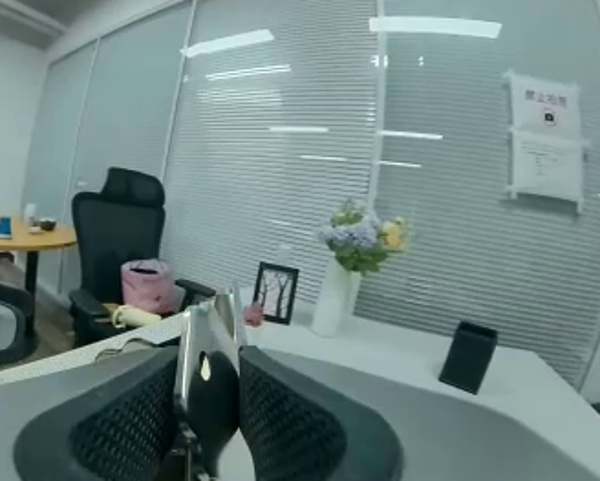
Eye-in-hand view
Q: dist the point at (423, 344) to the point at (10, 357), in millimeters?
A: Approximately 1882 millimeters.
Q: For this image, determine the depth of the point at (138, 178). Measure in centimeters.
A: The depth is 112.2 centimeters.
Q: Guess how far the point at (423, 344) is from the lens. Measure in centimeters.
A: The point at (423, 344) sits about 76.8 centimeters away.
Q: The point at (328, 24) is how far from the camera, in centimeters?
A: Its depth is about 112.2 centimeters.
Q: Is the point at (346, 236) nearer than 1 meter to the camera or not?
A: yes
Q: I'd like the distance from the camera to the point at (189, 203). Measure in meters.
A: Around 1.335 meters.
